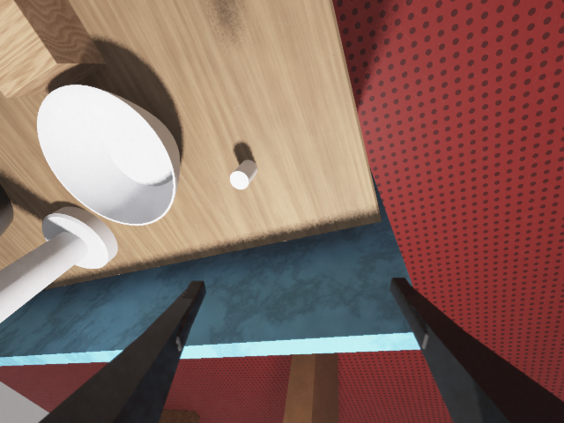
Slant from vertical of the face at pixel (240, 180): 90 degrees
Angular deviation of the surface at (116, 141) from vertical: 90 degrees
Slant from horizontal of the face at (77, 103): 65 degrees
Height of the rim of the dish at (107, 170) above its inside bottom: 4.5 cm
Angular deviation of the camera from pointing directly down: 32 degrees
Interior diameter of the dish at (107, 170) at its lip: 12.1 cm
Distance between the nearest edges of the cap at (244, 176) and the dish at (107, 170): 4.5 cm
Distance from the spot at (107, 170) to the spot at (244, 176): 16.0 cm
